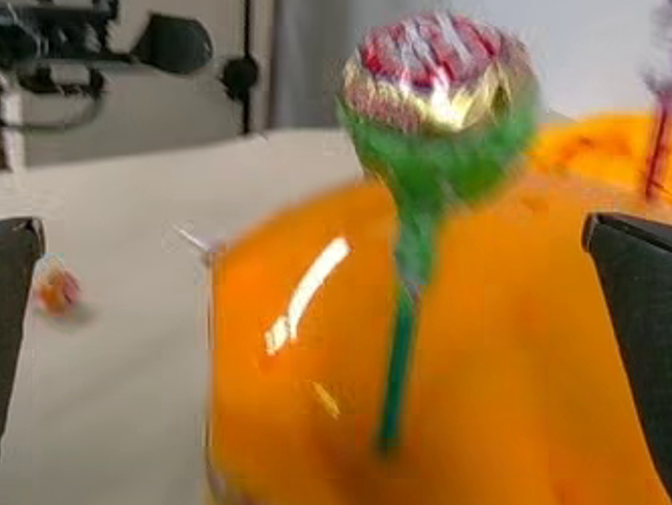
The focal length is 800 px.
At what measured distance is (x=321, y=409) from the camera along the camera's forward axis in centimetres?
15.9

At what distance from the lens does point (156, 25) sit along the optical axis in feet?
1.263

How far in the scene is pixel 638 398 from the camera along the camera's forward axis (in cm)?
9.6

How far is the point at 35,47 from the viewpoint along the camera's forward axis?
372 mm

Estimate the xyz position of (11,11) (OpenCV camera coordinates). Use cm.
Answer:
(-15.8, -11.7, 36.9)

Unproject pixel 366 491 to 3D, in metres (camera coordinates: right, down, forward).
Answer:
(0.005, 0.044, 0.151)

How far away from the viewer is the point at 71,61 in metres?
0.382

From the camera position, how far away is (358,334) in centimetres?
16.7

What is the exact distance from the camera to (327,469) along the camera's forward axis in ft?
0.507

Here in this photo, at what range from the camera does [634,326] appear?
0.317ft

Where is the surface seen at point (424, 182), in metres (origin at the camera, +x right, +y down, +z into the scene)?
(0.013, -0.010, 0.116)

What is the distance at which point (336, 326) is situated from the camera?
171mm
